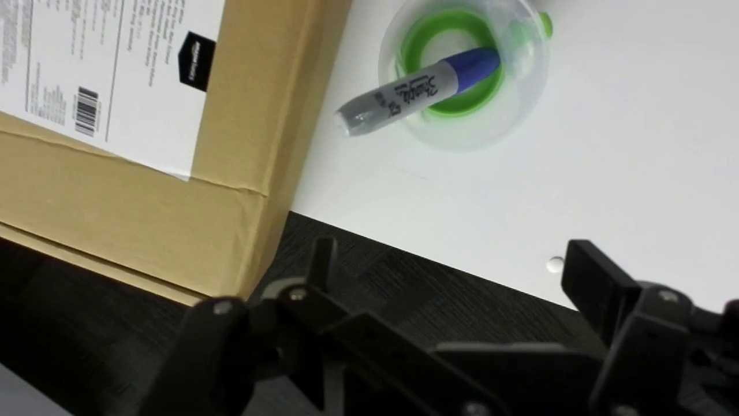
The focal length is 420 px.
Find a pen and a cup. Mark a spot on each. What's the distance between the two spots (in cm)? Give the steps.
Pen: at (413, 95), depth ≈ 23.0 cm
Cup: at (523, 95), depth ≈ 28.3 cm
Difference in the image plane ≈ 8.0 cm
Depth difference = 28.3 - 23.0 = 5.3 cm
Total distance = sqrt(difference in the image plane^2 + depth difference^2) = sqrt(8.0^2 + 5.3^2) = 9.6 cm
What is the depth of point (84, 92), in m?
0.238
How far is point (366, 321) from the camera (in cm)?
9.5
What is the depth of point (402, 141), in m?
0.318
